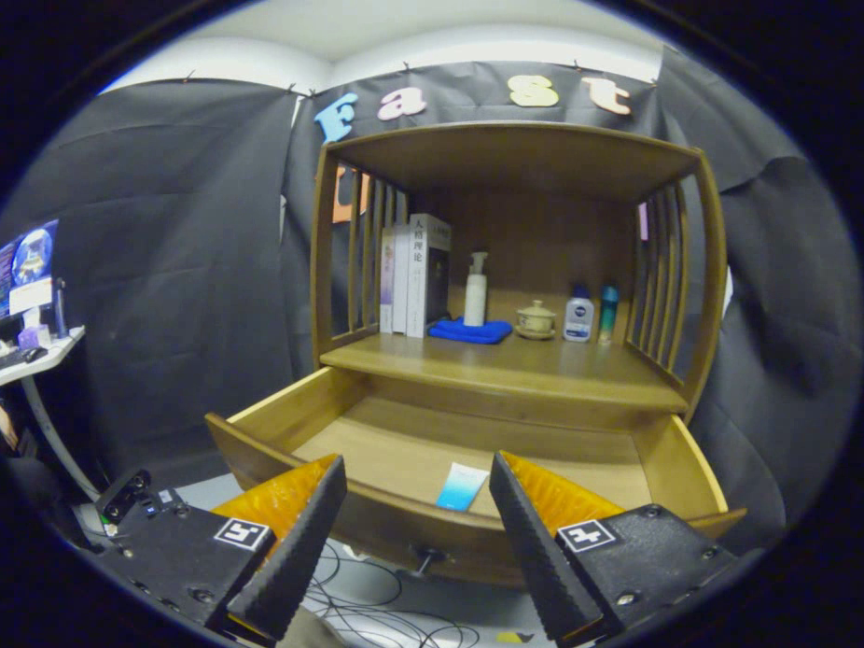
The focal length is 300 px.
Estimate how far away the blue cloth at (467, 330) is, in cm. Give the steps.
Actual span ≈ 15.4 cm
Endpoints: (431, 328), (508, 333)
Span in pixels = √((508 − 431)² + (333 − 328)²) = 77 px
Depth = focal length × actual span ÷ span in pixels = 300 × 15.4 ÷ 77 = 60.0 cm
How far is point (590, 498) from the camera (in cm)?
8.8
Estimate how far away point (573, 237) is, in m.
0.567
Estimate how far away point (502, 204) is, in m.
0.601
